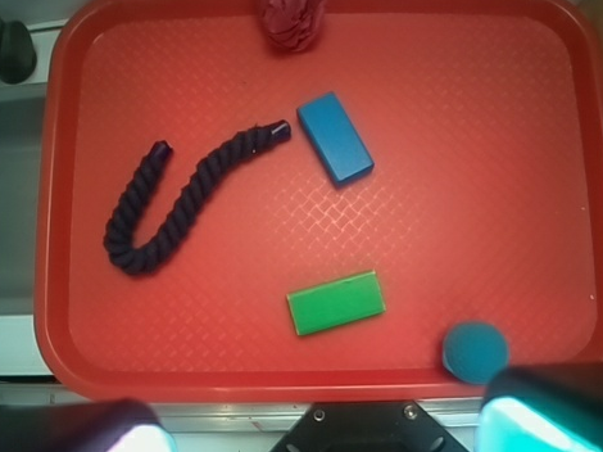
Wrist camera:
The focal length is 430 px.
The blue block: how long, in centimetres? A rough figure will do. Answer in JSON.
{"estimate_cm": 7}

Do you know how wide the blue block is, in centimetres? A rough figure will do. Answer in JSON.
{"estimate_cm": 3}

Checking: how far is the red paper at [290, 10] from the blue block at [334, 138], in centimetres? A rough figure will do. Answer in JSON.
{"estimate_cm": 10}

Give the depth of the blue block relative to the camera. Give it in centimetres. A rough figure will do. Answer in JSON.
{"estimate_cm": 31}

